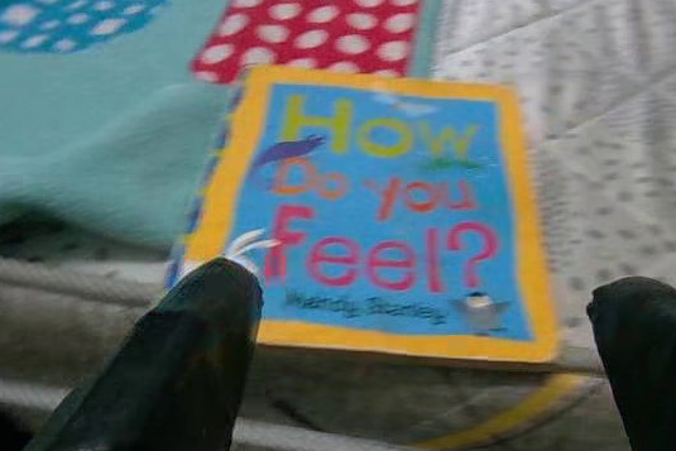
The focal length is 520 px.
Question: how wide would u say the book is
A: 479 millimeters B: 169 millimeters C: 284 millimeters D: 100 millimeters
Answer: B

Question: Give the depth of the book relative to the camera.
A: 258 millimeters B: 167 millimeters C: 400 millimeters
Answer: A

